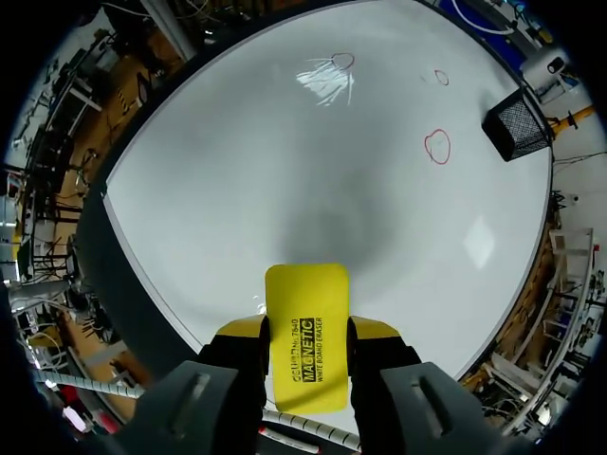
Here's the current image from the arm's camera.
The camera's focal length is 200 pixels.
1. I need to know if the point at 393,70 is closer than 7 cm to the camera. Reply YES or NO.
NO
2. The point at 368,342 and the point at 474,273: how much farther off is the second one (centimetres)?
Approximately 9.6 cm.
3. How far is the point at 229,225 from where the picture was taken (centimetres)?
About 17.9 cm from the camera.
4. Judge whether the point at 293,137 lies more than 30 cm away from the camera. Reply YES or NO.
NO
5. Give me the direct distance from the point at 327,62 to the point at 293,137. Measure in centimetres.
Roughly 12.8 cm.
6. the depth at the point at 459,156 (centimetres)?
I'd estimate 17.7 cm.
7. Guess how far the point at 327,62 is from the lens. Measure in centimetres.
About 18.4 cm from the camera.
